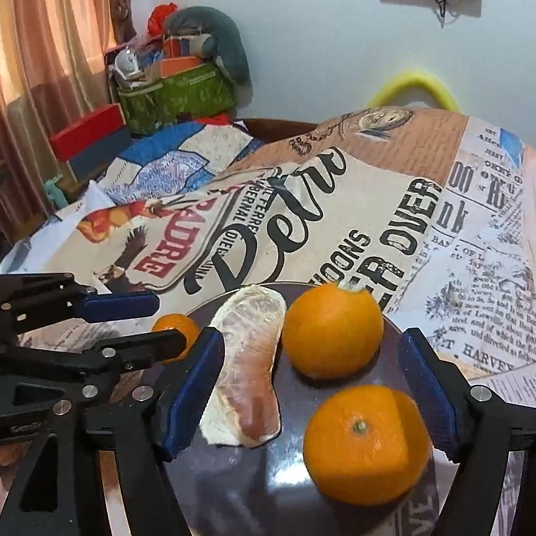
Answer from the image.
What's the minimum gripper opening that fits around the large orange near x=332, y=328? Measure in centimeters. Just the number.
6.3

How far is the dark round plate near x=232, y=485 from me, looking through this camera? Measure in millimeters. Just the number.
141

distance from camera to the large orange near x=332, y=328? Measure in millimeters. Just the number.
170

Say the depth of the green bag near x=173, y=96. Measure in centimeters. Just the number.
117.6

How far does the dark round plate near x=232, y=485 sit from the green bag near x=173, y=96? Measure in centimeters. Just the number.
150.6

